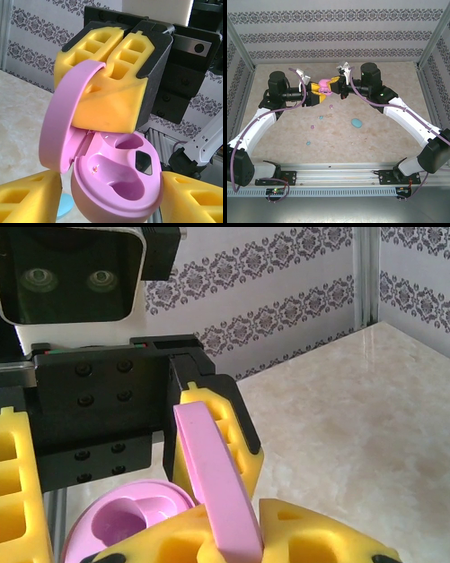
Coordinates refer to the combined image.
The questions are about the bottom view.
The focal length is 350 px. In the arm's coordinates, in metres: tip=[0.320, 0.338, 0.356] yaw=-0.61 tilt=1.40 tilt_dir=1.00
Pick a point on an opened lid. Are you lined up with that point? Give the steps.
Opened lid: pixel (217, 487)
Where the gripper would land, going straight down: (251, 516)
Offset right in the picture ≈ -0.002 m
Offset up in the picture ≈ -0.009 m (as if seen from straight overhead; perspective puts the point's pixel above the landing spot)
Picture right, in the arm's axes = (cos(yaw), sin(yaw)) = (cos(-0.61), sin(-0.61)) = (0.820, -0.573)
Picture up, in the arm's axes = (-sin(yaw), cos(yaw)) = (0.573, 0.820)
Move = offset right · picture right + offset up · picture up = -0.002 · (0.820, -0.573) + (-0.009) · (0.573, 0.820) = (-0.007, -0.006) m
Goal = tip + move = (0.320, 0.338) + (-0.007, -0.006) = (0.313, 0.332) m
Distance to move = √((-0.007)² + (-0.006)²) = 0.009 m
Lined up (within 0.02 m)? 0.009 < 0.02, so yes
